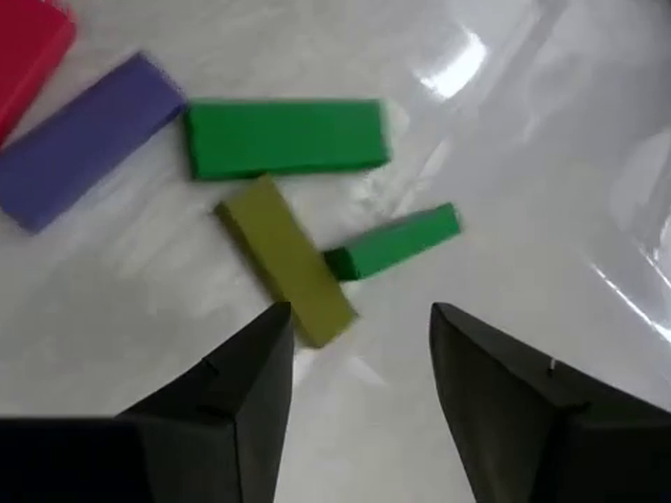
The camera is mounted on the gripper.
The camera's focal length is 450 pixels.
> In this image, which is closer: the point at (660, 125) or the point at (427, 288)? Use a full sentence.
Of the point at (660, 125) and the point at (427, 288), the shallower in depth is the point at (427, 288).
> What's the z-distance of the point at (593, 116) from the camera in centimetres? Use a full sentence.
In this image, the depth of the point at (593, 116) is roughly 31.4 centimeters.
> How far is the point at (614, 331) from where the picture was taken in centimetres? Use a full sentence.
Relative to the camera, the point at (614, 331) sits at a depth of 29.6 centimeters.
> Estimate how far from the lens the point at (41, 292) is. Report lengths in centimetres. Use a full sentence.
The z-distance from the camera to the point at (41, 292) is 15.3 centimeters.
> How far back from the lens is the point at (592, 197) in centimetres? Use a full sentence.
The point at (592, 197) sits 30.2 centimeters from the camera.
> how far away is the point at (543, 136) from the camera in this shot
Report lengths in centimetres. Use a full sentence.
The point at (543, 136) lies at roughly 28.7 centimeters from the camera.
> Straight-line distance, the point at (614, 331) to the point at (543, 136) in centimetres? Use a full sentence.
From the point at (614, 331) to the point at (543, 136) it is 13.2 centimeters.
